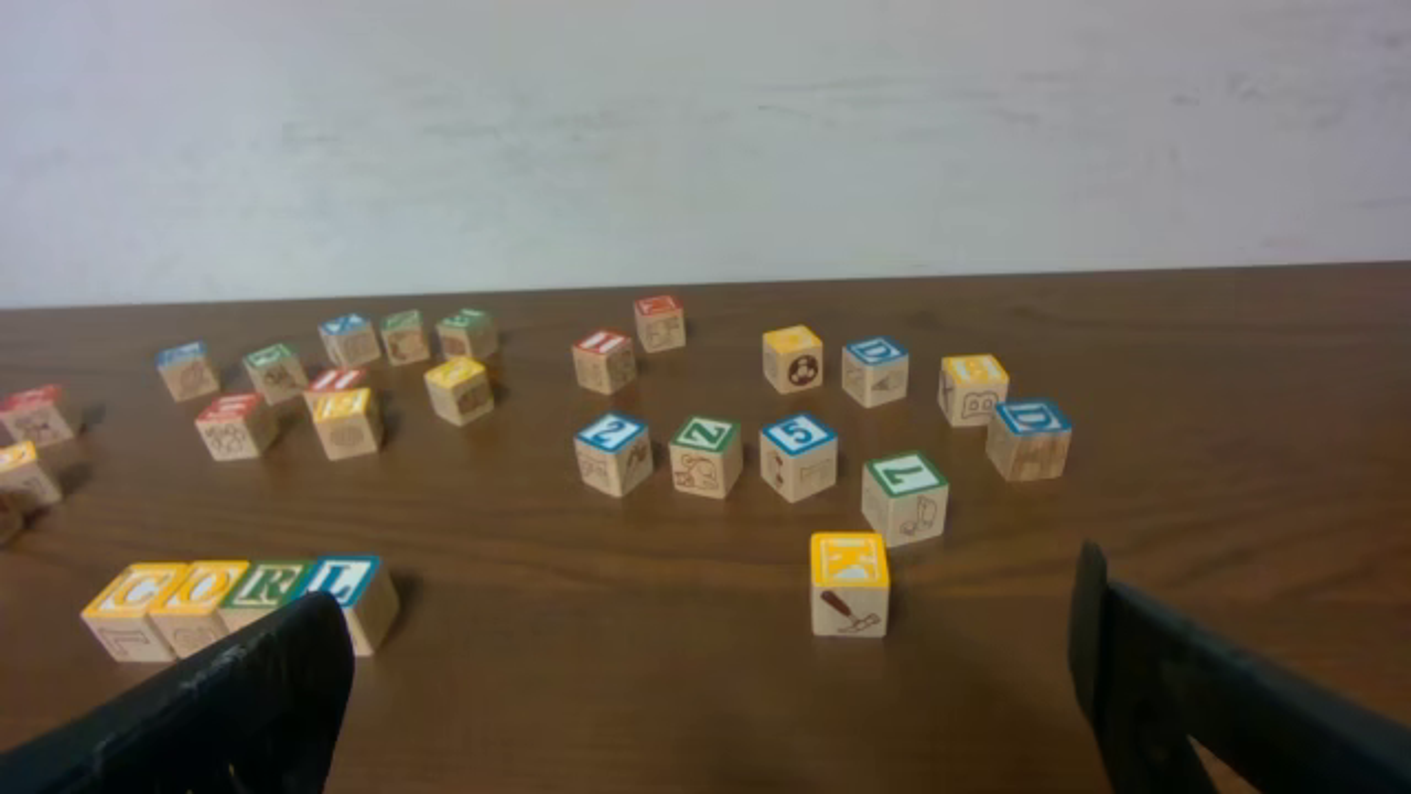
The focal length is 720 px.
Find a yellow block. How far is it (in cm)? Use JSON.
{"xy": [849, 574], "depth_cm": 28.1}
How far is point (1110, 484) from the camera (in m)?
0.358
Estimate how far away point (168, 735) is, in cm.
6.4
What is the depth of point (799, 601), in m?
0.313
